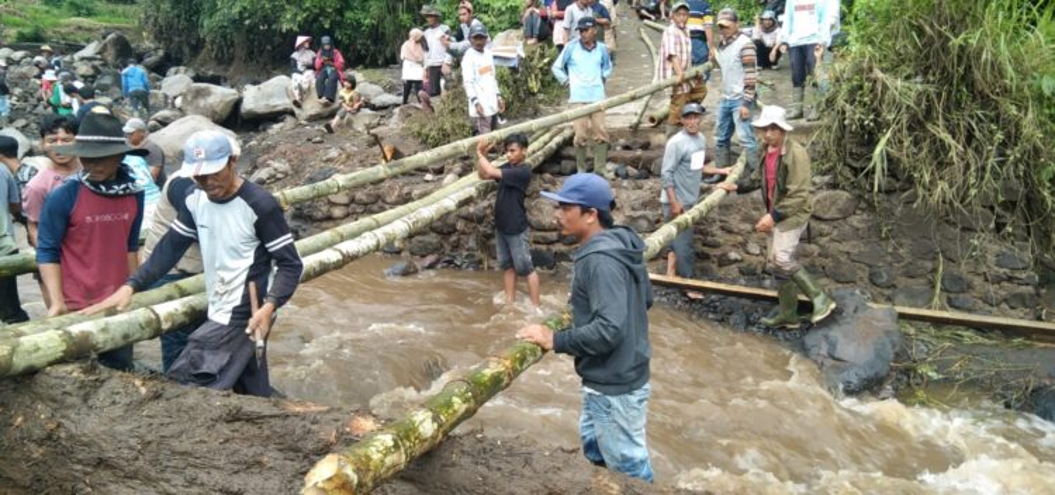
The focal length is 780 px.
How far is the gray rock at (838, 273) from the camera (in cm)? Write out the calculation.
Edges: (825, 272), (857, 272)
True size: about 30.0 cm
Size in the image = 857 - 825 = 32 px
Depth = focal length * true size / size in the image = 780 * 30.0 / 32 = 731.2 cm
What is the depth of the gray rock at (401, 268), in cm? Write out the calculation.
Edges: (383, 272), (418, 266)
True size: about 38.6 cm
Size in the image = sqrt((418 - 383)^2 + (272 - 266)^2) = 36 px
Depth = focal length * true size / size in the image = 780 * 38.6 / 36 = 836.3 cm
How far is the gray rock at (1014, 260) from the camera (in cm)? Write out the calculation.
Edges: (994, 260), (1029, 263)
True size: about 31.5 cm
Size in the image = sqrt((1029 - 994)^2 + (263 - 260)^2) = 35 px
Depth = focal length * true size / size in the image = 780 * 31.5 / 35 = 702.0 cm
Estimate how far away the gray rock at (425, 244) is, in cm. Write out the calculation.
Edges: (408, 248), (442, 241)
True size: about 40.5 cm
Size in the image = sqrt((442 - 408)^2 + (248 - 241)^2) = 35 px
Depth = focal length * true size / size in the image = 780 * 40.5 / 35 = 902.6 cm
